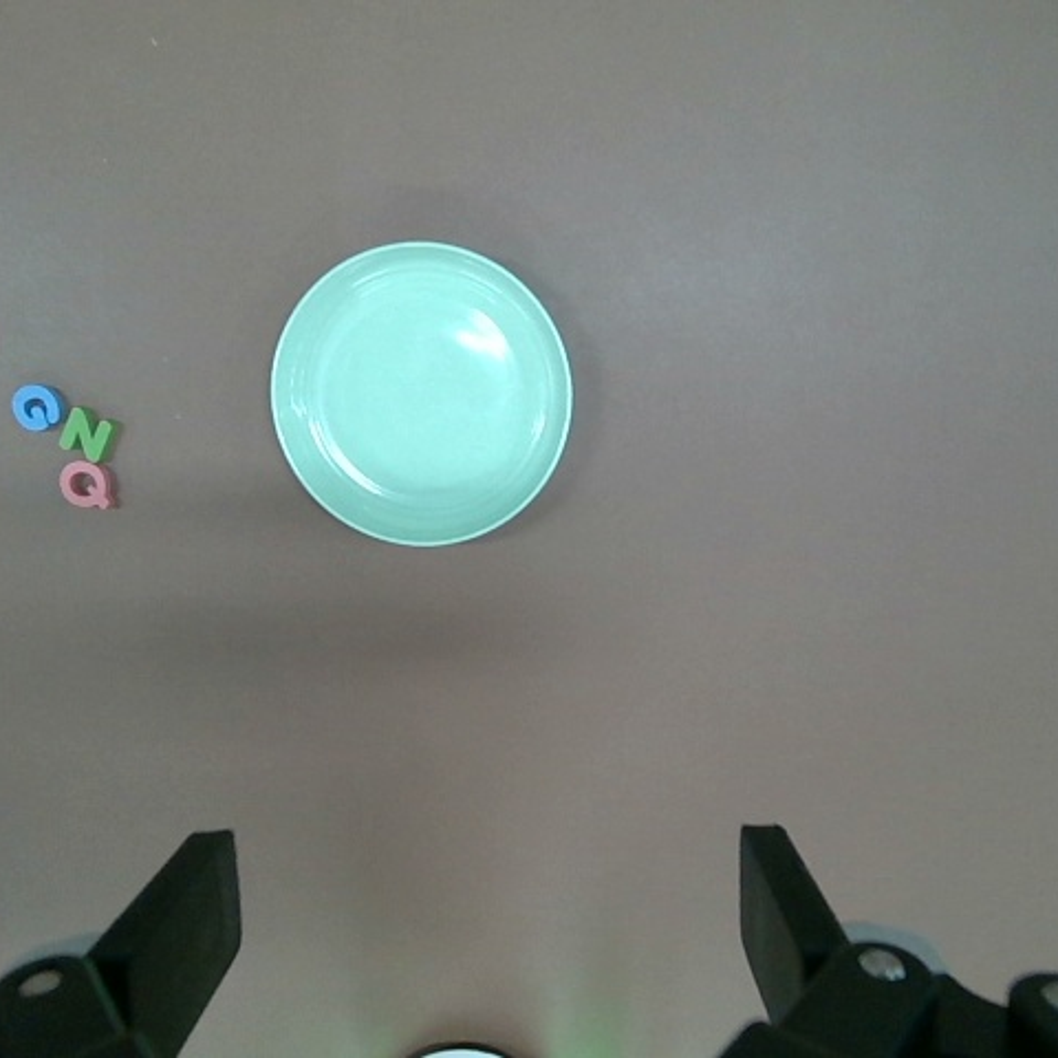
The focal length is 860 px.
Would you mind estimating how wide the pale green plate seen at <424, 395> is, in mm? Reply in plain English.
The real-world width of the pale green plate seen at <424, 395> is close to 199 mm.
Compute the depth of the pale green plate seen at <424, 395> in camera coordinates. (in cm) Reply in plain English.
From the lens, the pale green plate seen at <424, 395> is about 58.3 cm away.
